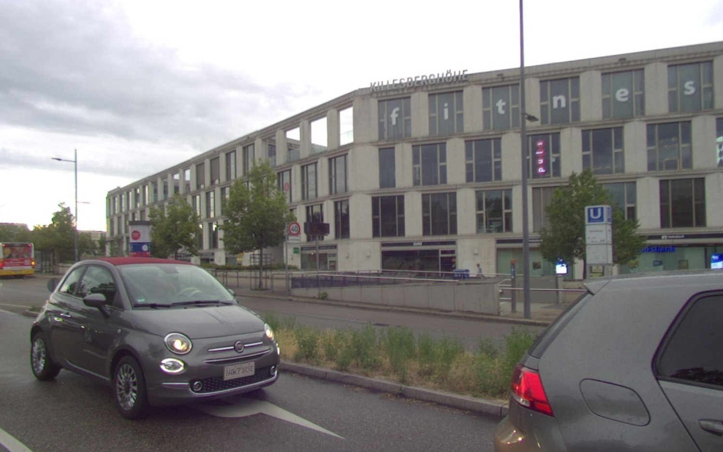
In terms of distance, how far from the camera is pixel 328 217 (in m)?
43.5

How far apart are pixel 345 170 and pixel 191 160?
3217 centimetres

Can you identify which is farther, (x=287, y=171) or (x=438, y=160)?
(x=287, y=171)

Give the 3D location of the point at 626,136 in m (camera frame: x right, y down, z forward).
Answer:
(19.07, -6.23, 35.98)

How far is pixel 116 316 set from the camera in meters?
4.63

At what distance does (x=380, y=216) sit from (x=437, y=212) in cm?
471

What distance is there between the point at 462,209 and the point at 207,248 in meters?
36.4

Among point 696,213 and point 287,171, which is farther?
point 287,171

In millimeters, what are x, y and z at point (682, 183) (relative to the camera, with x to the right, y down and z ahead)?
(22596, -2855, 35210)

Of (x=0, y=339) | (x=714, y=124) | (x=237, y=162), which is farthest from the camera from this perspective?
(x=237, y=162)

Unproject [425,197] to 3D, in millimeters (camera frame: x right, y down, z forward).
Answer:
(5287, -2259, 40144)

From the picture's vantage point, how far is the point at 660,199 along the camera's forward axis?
115 feet

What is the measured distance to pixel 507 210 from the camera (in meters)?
38.0

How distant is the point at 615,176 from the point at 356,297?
26.0 m

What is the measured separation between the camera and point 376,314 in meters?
15.9

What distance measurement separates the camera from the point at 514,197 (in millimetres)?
37689

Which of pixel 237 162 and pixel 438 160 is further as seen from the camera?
pixel 237 162

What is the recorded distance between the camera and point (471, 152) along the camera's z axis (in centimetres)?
3892

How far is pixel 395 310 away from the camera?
16.5 m

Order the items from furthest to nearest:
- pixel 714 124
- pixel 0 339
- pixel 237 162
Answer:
1. pixel 237 162
2. pixel 714 124
3. pixel 0 339

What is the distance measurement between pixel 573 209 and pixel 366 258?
58.3ft

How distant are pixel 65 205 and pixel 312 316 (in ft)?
132

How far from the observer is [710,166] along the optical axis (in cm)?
3437
